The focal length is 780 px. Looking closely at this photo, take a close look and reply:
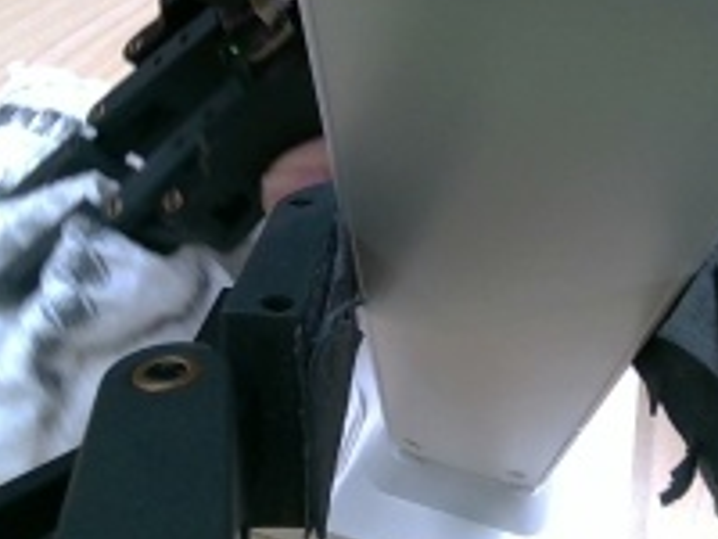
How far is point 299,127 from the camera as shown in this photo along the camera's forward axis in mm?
178

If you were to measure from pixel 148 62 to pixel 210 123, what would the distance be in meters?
0.05

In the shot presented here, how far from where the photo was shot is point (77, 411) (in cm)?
20.0

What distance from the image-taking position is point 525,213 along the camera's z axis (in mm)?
75

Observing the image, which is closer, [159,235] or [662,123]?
[662,123]

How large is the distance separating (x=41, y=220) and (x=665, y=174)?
180 mm

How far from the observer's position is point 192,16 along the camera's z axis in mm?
215

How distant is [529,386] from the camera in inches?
4.84

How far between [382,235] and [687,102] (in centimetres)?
4.0

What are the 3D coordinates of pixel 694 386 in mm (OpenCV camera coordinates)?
(38, 13, 85)

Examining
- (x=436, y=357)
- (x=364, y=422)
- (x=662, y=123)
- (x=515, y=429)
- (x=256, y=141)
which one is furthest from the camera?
(x=364, y=422)

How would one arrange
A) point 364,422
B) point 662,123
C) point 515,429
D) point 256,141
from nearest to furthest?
point 662,123
point 515,429
point 256,141
point 364,422

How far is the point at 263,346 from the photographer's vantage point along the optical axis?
0.08 meters

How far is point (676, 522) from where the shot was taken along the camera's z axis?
217 millimetres

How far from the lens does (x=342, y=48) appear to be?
0.205 feet

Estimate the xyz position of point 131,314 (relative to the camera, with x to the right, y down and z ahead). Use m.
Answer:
(-0.055, 0.011, 0.199)

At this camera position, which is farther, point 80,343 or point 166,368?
point 80,343

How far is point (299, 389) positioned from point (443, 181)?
0.081 feet

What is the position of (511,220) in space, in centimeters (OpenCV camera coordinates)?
(1.5, -0.5, 7.7)

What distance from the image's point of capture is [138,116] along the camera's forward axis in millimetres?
222

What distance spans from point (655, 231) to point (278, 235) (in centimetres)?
4.4

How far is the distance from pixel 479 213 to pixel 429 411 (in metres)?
0.09

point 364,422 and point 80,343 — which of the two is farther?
point 364,422
